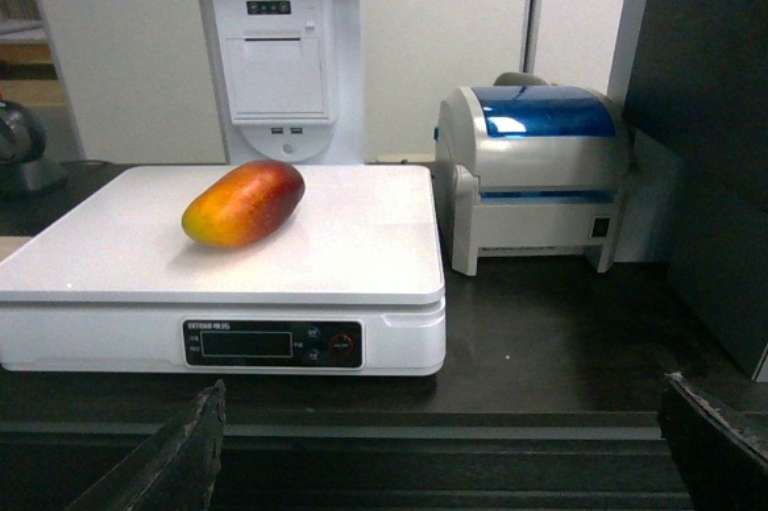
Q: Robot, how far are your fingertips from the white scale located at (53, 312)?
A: 0.389 m
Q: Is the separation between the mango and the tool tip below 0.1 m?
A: no
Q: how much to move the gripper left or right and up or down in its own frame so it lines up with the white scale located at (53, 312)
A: left by 0.260 m; down by 0.147 m
